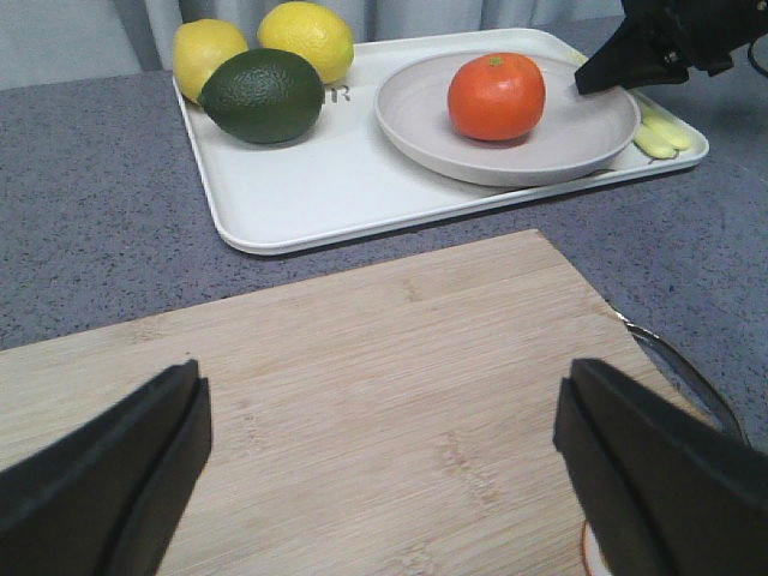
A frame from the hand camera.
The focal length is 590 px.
claw alignment to the plate at column 582, row 132 (metres): right by 0.165, up by 0.003
the tray at column 340, row 185 depth from viewpoint (metres): 0.406
fingertip-to-orange at column 497, row 93 lateral offset (metres): right by 0.084
gripper-frame up/down to the orange at column 497, row 93 (metres): up by 0.038
the plate at column 582, row 132 axial distance ahead of gripper (metres): 0.385
fingertip plane to the orange at column 497, row 93 (metres): 0.332
